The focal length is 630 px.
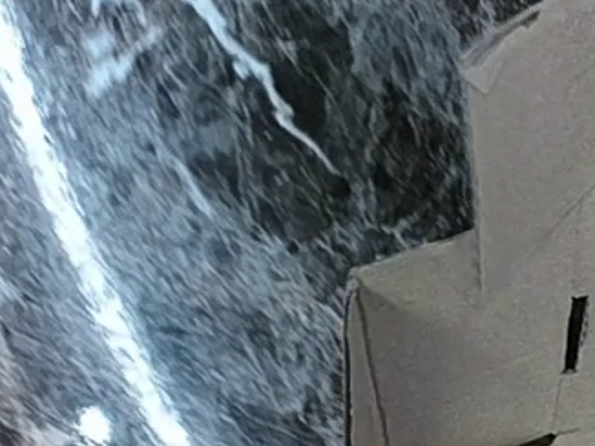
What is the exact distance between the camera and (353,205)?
0.168 metres

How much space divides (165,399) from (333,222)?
73 mm

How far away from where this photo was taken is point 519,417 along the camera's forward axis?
170 millimetres

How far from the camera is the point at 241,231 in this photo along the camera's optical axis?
17.1 cm

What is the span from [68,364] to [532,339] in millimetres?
135

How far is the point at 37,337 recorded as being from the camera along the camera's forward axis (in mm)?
180

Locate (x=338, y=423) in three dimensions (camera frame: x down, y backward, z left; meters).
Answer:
(0.059, -0.177, -0.011)

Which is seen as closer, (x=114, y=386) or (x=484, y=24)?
(x=484, y=24)

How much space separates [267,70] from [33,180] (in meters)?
0.076

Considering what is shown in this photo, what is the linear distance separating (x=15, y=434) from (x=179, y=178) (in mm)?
103

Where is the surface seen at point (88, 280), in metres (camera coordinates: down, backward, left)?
(0.017, -0.176, 0.061)

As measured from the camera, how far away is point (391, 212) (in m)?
0.168

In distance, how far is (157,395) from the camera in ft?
0.588

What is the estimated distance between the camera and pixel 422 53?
16.2cm

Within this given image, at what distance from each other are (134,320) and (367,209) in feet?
0.244

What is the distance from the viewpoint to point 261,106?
0.167 metres

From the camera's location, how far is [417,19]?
16.1 cm

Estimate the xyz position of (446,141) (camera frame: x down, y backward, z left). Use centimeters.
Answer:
(-2.2, -16.5, -4.0)

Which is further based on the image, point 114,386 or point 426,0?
point 114,386
